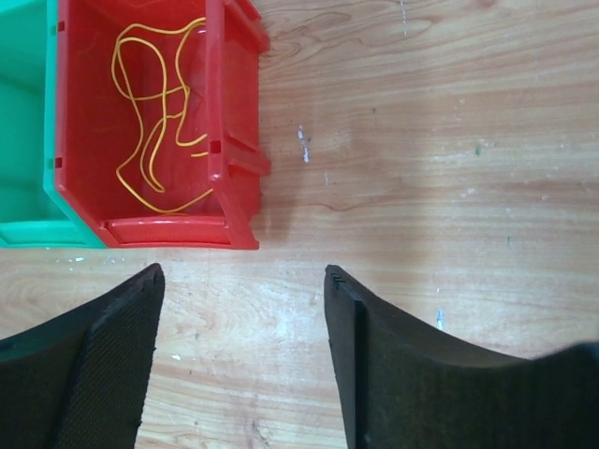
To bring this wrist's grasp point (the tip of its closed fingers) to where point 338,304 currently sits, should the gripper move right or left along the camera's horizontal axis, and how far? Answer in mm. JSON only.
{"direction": "right", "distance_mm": 32}

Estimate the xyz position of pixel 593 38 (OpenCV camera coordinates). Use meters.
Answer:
(0.158, -0.100, 0.231)

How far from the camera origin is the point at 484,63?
246 millimetres

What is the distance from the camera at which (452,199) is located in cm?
24.9

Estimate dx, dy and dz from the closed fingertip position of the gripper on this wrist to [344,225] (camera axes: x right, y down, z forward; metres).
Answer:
(0.049, -0.018, 0.120)

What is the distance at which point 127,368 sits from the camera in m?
0.10

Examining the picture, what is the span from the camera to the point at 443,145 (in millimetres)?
252

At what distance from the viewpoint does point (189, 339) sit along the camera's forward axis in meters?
0.30

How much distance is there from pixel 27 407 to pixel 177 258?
254 millimetres

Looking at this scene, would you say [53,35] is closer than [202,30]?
Yes

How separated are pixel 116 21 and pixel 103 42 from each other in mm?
22

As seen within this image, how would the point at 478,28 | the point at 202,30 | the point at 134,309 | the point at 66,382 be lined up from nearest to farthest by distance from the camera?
1. the point at 66,382
2. the point at 134,309
3. the point at 478,28
4. the point at 202,30

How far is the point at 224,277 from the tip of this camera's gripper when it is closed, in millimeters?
151

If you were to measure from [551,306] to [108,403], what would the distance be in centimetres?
23.2

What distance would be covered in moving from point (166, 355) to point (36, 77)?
0.913 ft

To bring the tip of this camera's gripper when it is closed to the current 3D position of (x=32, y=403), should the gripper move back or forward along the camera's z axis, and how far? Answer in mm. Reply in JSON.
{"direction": "back", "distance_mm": 89}

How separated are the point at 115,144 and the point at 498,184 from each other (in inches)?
9.96

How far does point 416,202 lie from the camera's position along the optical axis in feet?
0.84

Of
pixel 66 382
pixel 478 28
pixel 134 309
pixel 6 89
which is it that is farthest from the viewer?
pixel 6 89

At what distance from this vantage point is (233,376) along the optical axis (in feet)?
0.95

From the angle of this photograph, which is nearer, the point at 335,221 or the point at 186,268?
the point at 335,221

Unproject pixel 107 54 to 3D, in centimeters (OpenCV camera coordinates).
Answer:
(-13.7, -12.1, 27.3)

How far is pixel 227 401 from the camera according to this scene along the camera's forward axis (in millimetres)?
290

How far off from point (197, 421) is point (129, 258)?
0.14m

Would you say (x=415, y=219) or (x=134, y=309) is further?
(x=415, y=219)

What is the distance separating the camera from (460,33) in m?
0.25

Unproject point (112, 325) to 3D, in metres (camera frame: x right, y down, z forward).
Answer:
(-0.044, 0.024, 0.092)
